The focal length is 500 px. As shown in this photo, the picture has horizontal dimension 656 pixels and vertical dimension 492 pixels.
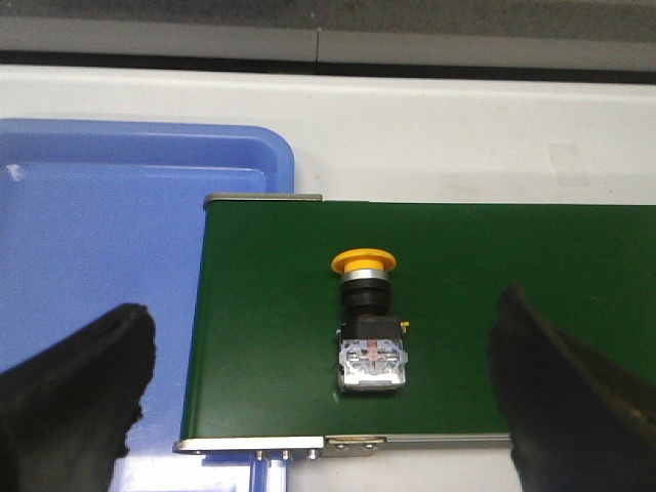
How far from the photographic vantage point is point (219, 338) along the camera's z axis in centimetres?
29.0

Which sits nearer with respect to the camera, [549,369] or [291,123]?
[549,369]

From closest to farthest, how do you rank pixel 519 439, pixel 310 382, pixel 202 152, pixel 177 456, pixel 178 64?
pixel 519 439 < pixel 310 382 < pixel 177 456 < pixel 202 152 < pixel 178 64

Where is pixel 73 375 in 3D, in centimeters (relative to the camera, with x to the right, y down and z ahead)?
(-3.9, 2.3, 7.8)

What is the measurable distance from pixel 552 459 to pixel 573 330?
0.247 m

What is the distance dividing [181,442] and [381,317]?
124 mm

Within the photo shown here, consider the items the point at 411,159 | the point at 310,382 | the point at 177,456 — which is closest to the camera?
the point at 310,382

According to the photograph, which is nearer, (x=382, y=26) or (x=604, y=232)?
(x=604, y=232)

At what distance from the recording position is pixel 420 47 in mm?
460

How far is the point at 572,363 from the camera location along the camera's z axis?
0.080 metres

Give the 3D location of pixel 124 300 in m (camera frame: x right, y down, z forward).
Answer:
(-0.148, 0.056, 0.365)

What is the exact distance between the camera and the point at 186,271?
0.378 metres

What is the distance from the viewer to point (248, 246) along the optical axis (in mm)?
319

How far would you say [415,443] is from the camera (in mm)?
274

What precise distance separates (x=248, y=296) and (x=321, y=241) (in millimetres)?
58

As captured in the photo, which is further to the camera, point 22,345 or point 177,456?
point 22,345

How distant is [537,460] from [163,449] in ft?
0.954

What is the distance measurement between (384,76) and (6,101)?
34.6cm

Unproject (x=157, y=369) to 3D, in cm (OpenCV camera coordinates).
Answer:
(-11.6, 9.9, 34.3)

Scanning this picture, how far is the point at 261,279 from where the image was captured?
30.9 centimetres

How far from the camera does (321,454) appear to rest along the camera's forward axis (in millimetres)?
301

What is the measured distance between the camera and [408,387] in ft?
0.927

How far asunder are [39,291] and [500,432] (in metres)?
0.322
